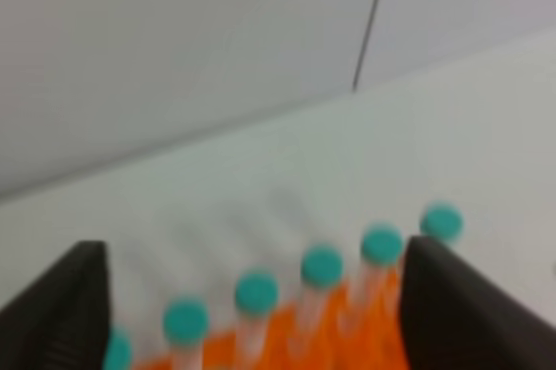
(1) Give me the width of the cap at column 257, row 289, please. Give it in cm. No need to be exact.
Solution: Just about 2 cm.
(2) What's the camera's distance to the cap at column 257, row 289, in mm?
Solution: I'd say 283 mm.
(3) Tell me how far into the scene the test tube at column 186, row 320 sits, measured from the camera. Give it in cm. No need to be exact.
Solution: Around 28 cm.
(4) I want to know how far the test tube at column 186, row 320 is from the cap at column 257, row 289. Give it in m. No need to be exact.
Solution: Straight line: 0.04 m.
